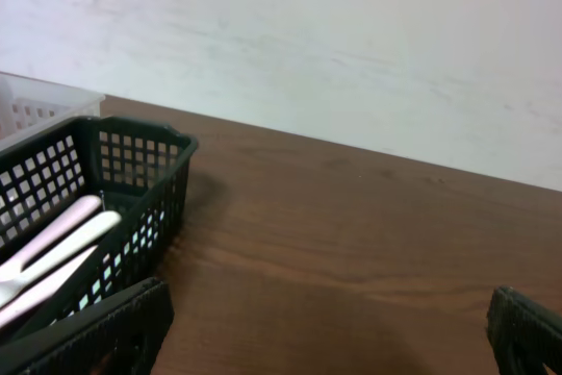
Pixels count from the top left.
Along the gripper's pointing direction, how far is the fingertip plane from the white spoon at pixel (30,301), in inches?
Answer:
4.5 inches
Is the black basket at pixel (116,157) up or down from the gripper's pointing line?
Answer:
Down
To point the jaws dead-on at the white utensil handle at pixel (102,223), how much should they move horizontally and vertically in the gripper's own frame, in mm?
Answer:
Left: 216 millimetres and down: 94 millimetres
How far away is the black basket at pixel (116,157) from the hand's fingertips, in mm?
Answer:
350 millimetres
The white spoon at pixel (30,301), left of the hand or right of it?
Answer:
Left
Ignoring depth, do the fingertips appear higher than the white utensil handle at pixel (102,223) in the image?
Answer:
No
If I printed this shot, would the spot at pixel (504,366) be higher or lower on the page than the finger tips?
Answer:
Lower
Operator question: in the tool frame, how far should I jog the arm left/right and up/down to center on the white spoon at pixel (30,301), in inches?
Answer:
Left: 8.5 inches and down: 4.2 inches
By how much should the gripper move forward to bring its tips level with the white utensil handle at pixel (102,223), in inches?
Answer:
8.0 inches
